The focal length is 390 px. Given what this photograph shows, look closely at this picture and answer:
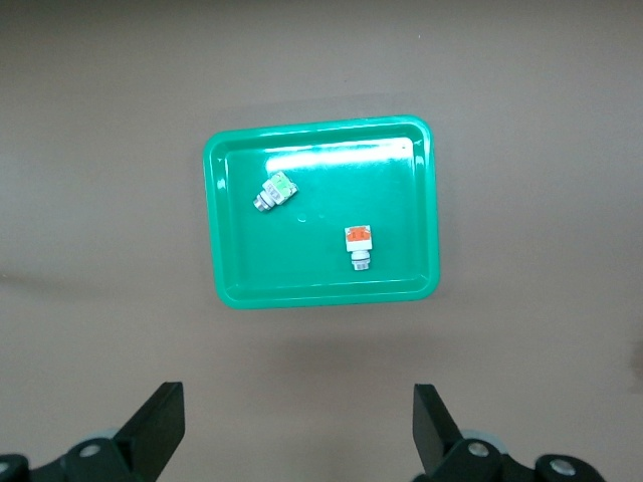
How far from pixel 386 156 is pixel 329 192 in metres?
0.100

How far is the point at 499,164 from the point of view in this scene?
56.4 cm

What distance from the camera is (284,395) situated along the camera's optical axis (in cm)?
62.1

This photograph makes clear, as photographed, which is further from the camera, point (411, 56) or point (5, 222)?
point (5, 222)

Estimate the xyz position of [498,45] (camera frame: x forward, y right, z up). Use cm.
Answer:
(54.9, 24.8, 28.4)

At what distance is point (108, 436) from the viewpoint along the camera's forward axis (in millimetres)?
652

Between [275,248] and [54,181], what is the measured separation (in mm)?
373

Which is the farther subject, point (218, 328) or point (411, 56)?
point (218, 328)

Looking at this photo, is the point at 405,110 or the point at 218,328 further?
the point at 218,328

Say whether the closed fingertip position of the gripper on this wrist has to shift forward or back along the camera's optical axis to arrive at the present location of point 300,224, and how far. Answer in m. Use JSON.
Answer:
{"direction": "forward", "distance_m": 0.429}

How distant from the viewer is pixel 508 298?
22.86 inches

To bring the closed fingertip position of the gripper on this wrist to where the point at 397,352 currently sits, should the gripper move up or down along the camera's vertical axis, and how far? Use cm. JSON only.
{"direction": "down", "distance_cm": 10.4}

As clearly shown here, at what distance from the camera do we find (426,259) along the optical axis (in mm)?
564

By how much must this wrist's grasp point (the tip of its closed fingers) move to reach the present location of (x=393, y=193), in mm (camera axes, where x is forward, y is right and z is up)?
(415, 112, 140)

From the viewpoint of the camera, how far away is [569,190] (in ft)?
1.837

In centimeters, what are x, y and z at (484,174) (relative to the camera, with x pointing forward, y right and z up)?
(56.7, 23.4, 10.4)

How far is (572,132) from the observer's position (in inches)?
21.74

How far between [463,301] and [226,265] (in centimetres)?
36.1

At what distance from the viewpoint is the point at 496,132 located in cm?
56.0

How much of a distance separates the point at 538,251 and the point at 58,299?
760mm

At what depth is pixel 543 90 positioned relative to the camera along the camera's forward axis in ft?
1.804

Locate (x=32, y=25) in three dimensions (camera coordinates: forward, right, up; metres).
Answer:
(0.595, -0.449, 0.338)

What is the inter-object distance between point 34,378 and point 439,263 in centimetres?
69.1

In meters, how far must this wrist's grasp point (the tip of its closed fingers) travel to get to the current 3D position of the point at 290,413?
0.506

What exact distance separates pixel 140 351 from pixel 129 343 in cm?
2.3
